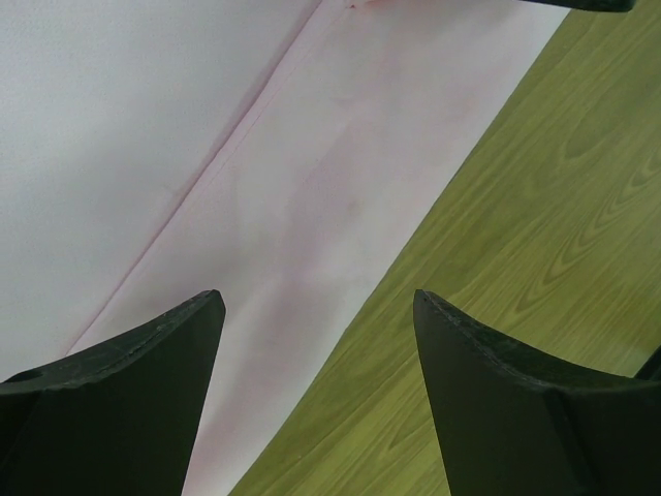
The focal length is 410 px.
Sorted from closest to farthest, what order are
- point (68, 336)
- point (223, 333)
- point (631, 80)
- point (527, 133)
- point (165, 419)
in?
point (165, 419) < point (68, 336) < point (223, 333) < point (527, 133) < point (631, 80)

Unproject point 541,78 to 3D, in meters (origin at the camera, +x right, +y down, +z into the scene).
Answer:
(0.123, -0.104, 0.236)

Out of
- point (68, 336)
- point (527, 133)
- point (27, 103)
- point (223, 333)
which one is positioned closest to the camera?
point (27, 103)

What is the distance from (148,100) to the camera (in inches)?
5.98

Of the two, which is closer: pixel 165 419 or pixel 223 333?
pixel 165 419

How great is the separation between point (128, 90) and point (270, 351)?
12.9cm

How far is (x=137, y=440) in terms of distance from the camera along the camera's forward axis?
0.085 metres

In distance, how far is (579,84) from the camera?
251 mm

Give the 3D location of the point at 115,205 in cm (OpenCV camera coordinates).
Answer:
(-8.5, -1.9, 15.6)

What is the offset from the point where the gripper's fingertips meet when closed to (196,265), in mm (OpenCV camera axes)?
(-54, -11, 26)

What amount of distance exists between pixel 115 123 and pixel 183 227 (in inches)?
1.82

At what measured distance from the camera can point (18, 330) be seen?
0.498ft

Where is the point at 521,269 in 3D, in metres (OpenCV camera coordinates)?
(0.125, 0.010, 0.269)

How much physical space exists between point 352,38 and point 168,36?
0.078m

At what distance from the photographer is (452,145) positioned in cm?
21.9

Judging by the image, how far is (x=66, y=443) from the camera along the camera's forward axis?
63 millimetres

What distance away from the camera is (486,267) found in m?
0.254

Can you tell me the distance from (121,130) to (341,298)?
125mm

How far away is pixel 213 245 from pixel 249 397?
8.1 centimetres

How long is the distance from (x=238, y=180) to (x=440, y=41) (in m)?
0.123

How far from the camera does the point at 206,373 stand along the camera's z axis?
13.0cm

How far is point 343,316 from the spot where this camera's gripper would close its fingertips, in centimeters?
6.9

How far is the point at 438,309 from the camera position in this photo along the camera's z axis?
11.8 cm

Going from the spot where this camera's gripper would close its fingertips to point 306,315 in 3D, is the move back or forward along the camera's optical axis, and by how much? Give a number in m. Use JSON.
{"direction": "forward", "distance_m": 0.056}

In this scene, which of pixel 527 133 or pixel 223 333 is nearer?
pixel 223 333

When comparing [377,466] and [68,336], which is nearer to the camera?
[68,336]

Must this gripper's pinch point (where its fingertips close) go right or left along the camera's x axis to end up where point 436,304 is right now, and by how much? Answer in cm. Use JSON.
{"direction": "right", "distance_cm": 3.7}
